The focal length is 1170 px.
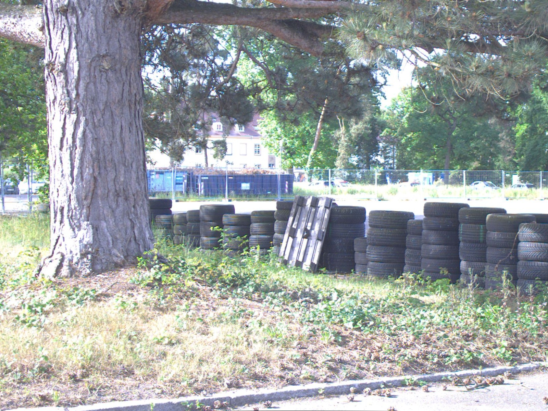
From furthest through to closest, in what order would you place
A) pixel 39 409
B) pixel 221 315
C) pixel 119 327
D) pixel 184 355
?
pixel 221 315
pixel 119 327
pixel 184 355
pixel 39 409

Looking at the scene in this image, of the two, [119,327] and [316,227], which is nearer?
[119,327]

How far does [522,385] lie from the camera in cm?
857

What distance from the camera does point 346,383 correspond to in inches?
319

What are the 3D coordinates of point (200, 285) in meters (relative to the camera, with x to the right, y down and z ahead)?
(-0.66, 0.71, 10.43)

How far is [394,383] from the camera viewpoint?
325 inches

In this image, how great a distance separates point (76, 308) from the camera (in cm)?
970

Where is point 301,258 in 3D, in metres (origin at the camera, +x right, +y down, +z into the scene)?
(0.43, 0.81, 18.22)

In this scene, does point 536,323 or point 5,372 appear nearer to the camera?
point 5,372

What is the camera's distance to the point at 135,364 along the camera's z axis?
8.01m

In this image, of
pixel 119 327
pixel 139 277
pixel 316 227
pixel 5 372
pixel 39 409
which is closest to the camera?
pixel 39 409

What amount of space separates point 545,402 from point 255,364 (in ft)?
6.59

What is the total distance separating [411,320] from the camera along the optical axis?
9966 millimetres

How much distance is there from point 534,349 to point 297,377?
90.4 inches

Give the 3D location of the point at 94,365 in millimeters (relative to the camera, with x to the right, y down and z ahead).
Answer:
(-1207, 1071, 7904)

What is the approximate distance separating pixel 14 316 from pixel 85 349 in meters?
1.36

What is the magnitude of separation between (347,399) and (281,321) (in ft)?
5.31

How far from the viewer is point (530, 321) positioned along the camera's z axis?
33.4 feet

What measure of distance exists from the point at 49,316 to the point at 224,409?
2612 millimetres

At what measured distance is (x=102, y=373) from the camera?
25.8ft

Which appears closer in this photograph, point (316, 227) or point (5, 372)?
point (5, 372)

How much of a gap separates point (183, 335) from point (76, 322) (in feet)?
2.92

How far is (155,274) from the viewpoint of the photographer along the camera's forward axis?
10763 mm
